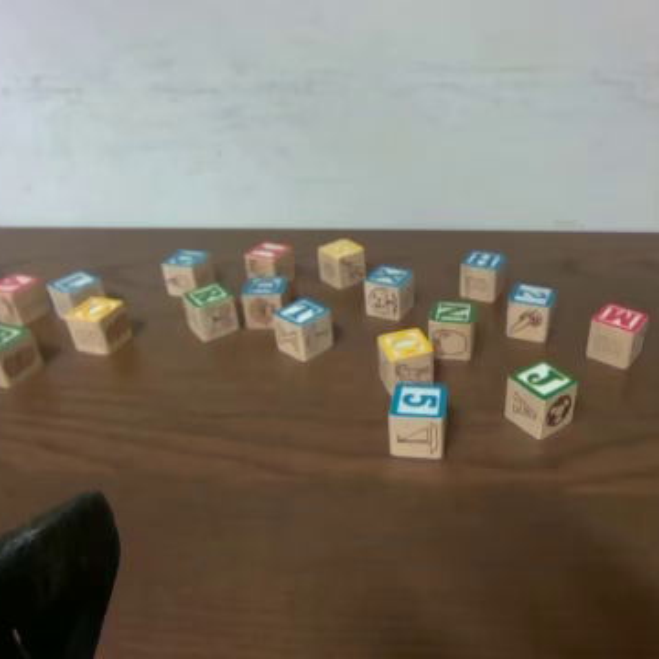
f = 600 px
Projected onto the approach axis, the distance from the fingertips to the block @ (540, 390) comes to 224 millimetres.
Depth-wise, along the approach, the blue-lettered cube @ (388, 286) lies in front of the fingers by 353 millimetres.
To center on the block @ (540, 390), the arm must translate right.
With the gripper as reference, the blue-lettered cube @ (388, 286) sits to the left.
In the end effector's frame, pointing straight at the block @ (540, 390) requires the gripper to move down.
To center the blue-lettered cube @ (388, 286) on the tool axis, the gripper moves 16 millimetres to the left and 89 millimetres down.
